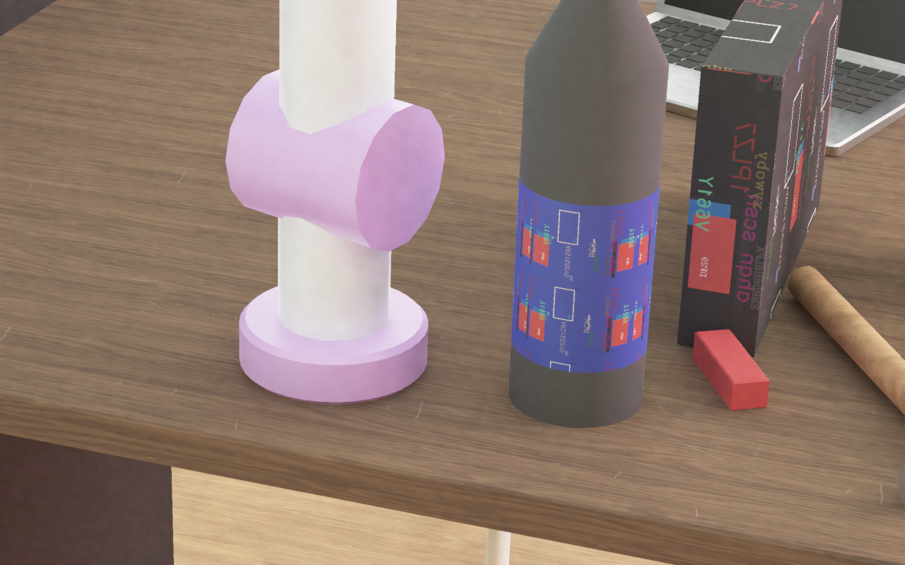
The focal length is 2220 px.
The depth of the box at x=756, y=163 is 1.46 m.
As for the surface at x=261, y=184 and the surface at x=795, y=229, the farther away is the surface at x=795, y=229.
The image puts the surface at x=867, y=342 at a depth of 1.49 m.
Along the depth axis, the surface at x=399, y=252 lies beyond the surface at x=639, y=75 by 0.33 m.
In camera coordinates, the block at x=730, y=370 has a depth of 1.45 m.
